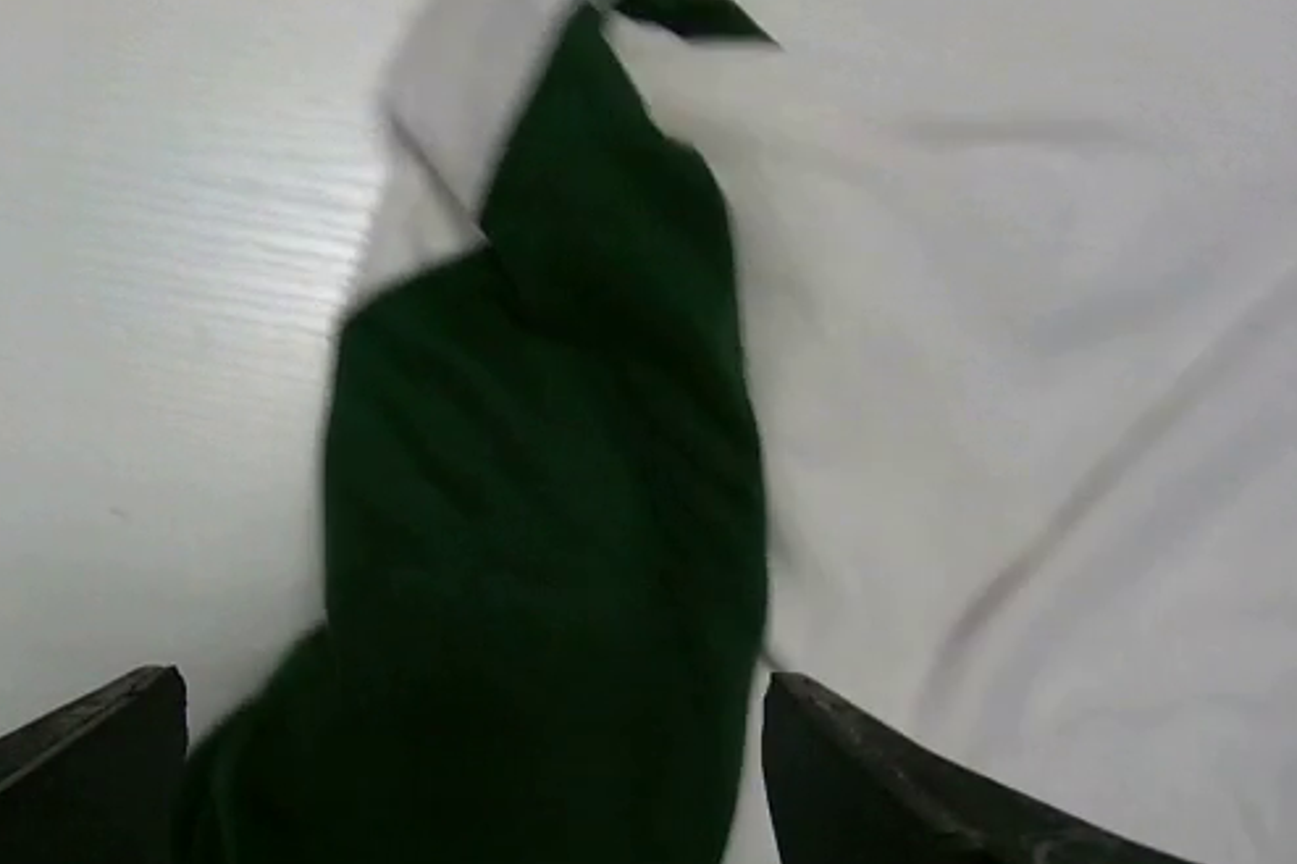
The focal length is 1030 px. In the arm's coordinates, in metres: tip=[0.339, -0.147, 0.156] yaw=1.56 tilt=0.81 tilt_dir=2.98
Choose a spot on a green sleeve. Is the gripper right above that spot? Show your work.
Green sleeve: pixel (526, 699)
Going straight down, the gripper lands at: (413, 596)
Error right in the picture: about 0.030 m
Error up in the picture: about -0.030 m
Picture right, in the arm's axes = (cos(yaw), sin(yaw)) = (cos(1.56), sin(1.56)) = (0.011, 1.000)
Picture up, in the arm's axes = (-sin(yaw), cos(yaw)) = (-1.000, 0.011)
Move = error right * picture right + error up * picture up = 0.030 * (0.011, 1.000) + (-0.030) * (-1.000, 0.011) = (0.030, 0.030) m
New position = tip + move = (0.339, -0.147) + (0.030, 0.030) = (0.369, -0.117) m
Length of the move = sqrt(0.030^2 + 0.030^2) = 0.042 m
Lined up (within 0.02 m)? 0.042 >= 0.02, so no
